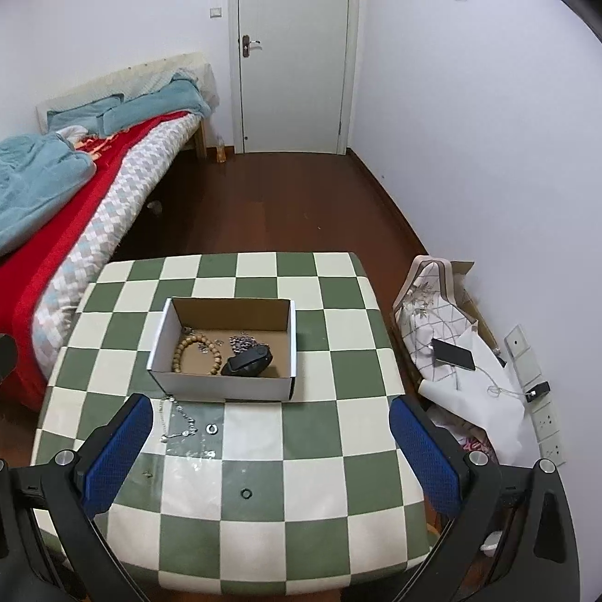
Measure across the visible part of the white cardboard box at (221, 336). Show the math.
True size ≈ 14.4 cm
Endpoints: (221, 401), (222, 298)
Size in pixels = √((222 − 221)² + (401 − 298)²) = 103 px
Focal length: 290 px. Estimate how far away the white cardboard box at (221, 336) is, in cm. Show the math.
Distance from the camera = focal length × true size / size in pixels = 290 × 14.4 / 103 = 40.5 cm
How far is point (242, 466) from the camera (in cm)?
32.0
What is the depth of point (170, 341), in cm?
39.7
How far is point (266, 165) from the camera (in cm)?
195.4
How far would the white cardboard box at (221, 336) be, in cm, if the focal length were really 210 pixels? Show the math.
Distance from the camera = focal length × true size / size in pixels = 210 × 14.4 / 103 = 29.4 cm
